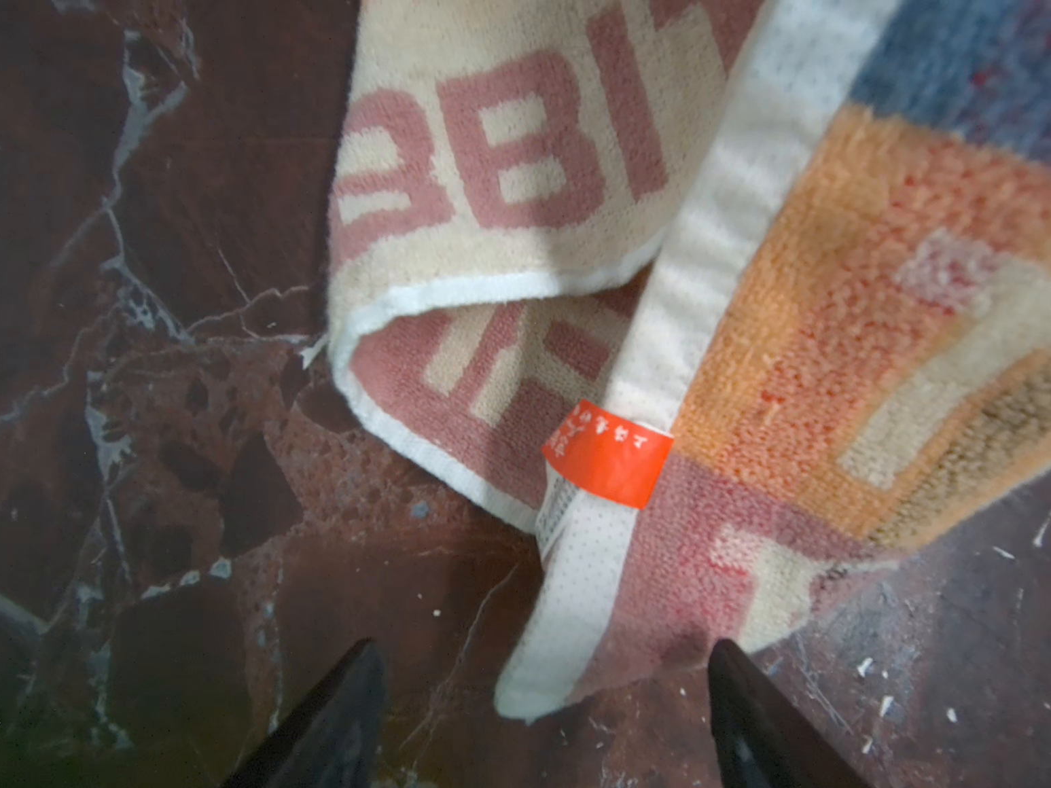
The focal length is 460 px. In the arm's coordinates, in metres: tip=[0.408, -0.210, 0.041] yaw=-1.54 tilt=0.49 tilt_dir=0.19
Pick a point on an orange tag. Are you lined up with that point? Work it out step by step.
Orange tag: pixel (609, 452)
Spot straight below the gripper: (546, 661)
Offset right in the picture: about 0.013 m
Offset up in the picture: about 0.043 m
Picture right, in the arm's axes = (cos(yaw), sin(yaw)) = (cos(-1.54), sin(-1.54)) = (0.031, -1.000)
Picture up, in the arm's axes = (-sin(yaw), cos(yaw)) = (1.000, 0.031)
Move = offset right * picture right + offset up * picture up = 0.013 * (0.031, -1.000) + 0.043 * (1.000, 0.031) = (0.043, -0.012) m
New position = tip + move = (0.408, -0.210) + (0.043, -0.012) = (0.451, -0.222) m
Distance to move = sqrt(0.043^2 + (-0.012)^2) = 0.045 m
Lined up (within 0.02 m)? 0.045 >= 0.02, so no
